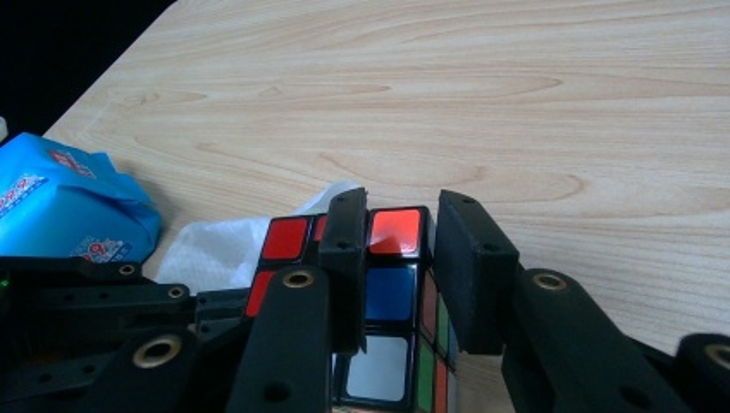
Looking at this photo, is the cube near (395, 288) farther from the camera than the wipe near (216, 246)? no
Distance of the wipe near (216, 246) relative to the cube near (395, 288) in centimetres? Just the number. 15.2
How far off is the surface at (582, 260) from whoever took this picture in centimetres? Just the number. 14.0
Work out which of the surface at (522, 129) and the surface at (624, 376) is closer to the camera. surface at (624, 376)
between the pack near (68, 207) and the surface at (76, 289) which is further from camera pack near (68, 207)
What distance is the surface at (479, 253) from the camera at in centimetres? Just the number. 7.4
depth of the surface at (610, 45)
I need it in centimetres. Just the number. 19.3
